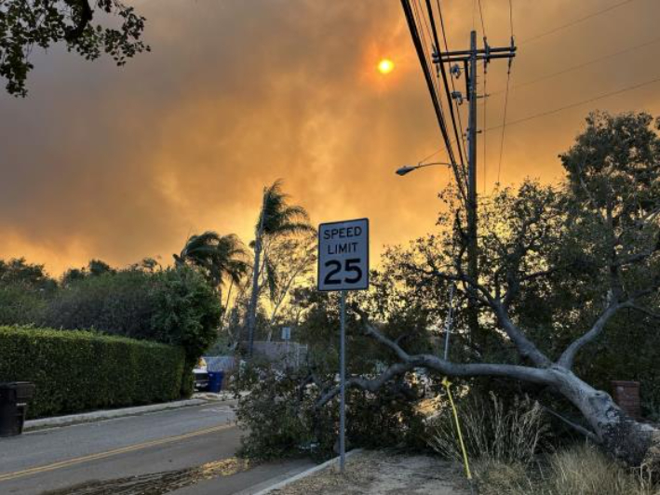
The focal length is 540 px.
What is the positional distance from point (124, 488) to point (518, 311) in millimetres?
7503

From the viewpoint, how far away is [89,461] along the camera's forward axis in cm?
943

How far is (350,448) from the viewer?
947 cm

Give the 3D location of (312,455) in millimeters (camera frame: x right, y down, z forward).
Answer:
(-306, 3594, 9343)

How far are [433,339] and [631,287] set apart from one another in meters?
3.63

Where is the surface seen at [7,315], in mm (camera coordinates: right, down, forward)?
(-11351, 2411, 19052)

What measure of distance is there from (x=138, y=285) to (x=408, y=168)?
11.6m

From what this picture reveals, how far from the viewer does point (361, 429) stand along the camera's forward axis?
9688mm

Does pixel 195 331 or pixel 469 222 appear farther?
pixel 195 331

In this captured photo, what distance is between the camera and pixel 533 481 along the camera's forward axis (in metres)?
6.56

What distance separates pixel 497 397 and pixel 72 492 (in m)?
6.43

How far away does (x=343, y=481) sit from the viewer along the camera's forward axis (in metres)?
6.98

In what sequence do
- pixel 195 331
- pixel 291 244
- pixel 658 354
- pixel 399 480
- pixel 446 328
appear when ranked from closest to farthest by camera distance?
1. pixel 399 480
2. pixel 658 354
3. pixel 446 328
4. pixel 195 331
5. pixel 291 244

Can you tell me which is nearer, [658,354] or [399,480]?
[399,480]

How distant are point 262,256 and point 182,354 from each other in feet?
59.4

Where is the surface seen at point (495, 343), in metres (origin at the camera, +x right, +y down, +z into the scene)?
(3.13, 1.82, 10.21)

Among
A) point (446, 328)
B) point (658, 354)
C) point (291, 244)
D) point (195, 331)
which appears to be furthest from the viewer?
point (291, 244)

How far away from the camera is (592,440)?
23.9ft

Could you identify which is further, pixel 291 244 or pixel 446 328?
pixel 291 244

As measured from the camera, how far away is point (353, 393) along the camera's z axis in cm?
974

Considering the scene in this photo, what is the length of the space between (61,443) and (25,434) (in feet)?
4.94

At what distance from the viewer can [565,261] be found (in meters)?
9.60

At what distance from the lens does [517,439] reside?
699cm
